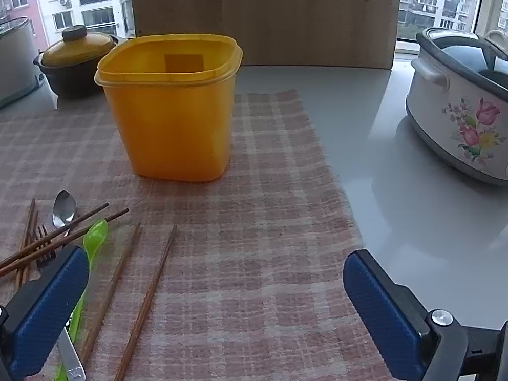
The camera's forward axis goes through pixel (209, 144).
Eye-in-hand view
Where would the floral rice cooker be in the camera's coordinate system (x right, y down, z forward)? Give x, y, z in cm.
[32.6, -5.3, 27.5]
